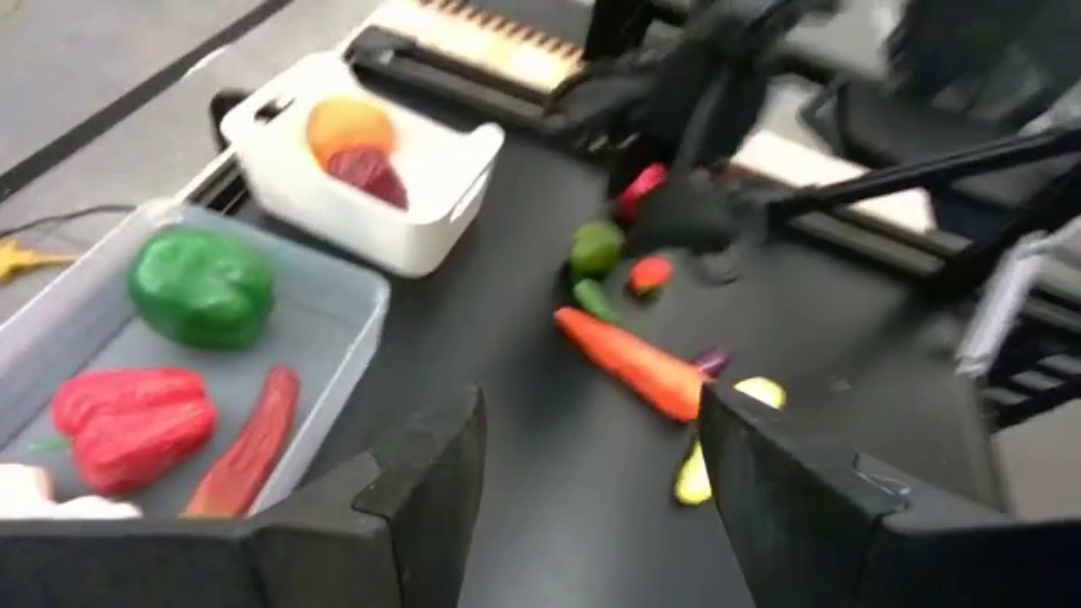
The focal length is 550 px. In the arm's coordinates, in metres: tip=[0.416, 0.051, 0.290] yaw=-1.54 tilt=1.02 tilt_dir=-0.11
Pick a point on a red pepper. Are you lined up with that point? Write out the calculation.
Red pepper: pixel (132, 414)
Going straight down, the gripper lands: below the image
Offset right in the image ~ -0.201 m
Offset up in the image ~ 0.091 m
Image right, in the arm's axes = (cos(yaw), sin(yaw)) = (cos(-1.54), sin(-1.54)) = (0.031, -1.000)
Image up, in the arm's axes = (-sin(yaw), cos(yaw)) = (1.000, 0.031)
Move = offset right * image right + offset up * image up = -0.201 * (0.031, -1.000) + 0.091 * (1.000, 0.031) = (0.085, 0.204) m
Goal = tip + move = (0.416, 0.051) + (0.085, 0.204) = (0.501, 0.255) m
Length of the move = sqrt(0.085**2 + 0.204**2) = 0.221 m
Lined up (within 0.02 m)? 0.221 >= 0.02, so no
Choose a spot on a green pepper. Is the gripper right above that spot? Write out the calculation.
Green pepper: pixel (200, 277)
Going straight down, the gripper lands: below the image
Offset right in the image ~ -0.193 m
Offset up in the image ~ 0.183 m
Image right, in the arm's axes = (cos(yaw), sin(yaw)) = (cos(-1.54), sin(-1.54)) = (0.031, -1.000)
Image up, in the arm's axes = (-sin(yaw), cos(yaw)) = (1.000, 0.031)
Move = offset right * image right + offset up * image up = -0.193 * (0.031, -1.000) + 0.183 * (1.000, 0.031) = (0.177, 0.199) m
Goal = tip + move = (0.416, 0.051) + (0.177, 0.199) = (0.593, 0.250) m
Length of the move = sqrt(0.177**2 + 0.199**2) = 0.266 m
Lined up (within 0.02 m)? 0.266 >= 0.02, so no
